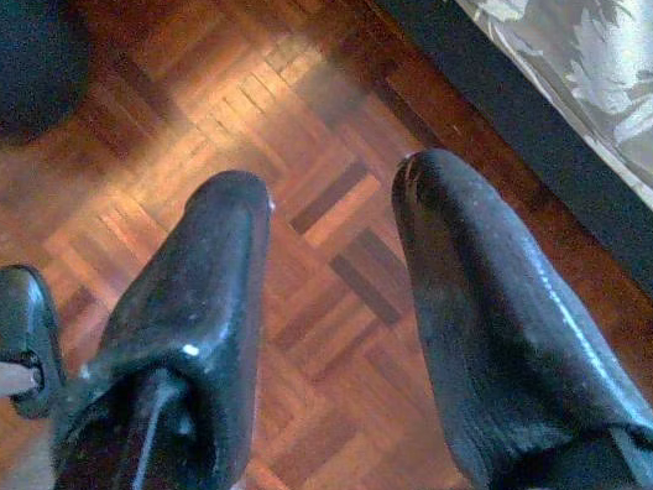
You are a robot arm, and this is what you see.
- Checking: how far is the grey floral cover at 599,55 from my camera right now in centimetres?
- 37.8 centimeters
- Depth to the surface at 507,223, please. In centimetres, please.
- 6.9 centimeters
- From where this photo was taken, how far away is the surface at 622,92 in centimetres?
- 38.1 centimeters
